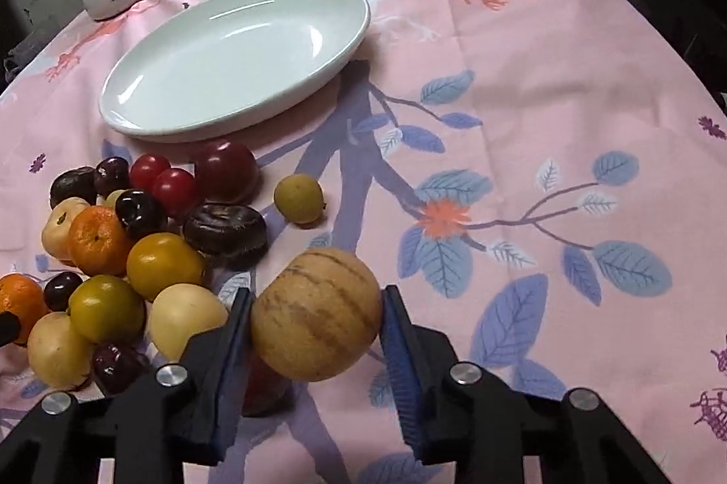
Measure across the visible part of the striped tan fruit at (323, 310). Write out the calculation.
Real size ~ 3.9 cm
Edges: (269, 366), (367, 267)
Size in pixels = sqrt((367 - 269)**2 + (366 - 267)**2) = 139 px
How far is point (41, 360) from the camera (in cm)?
16.7
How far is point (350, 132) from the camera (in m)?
0.265
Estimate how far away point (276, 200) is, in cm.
22.1
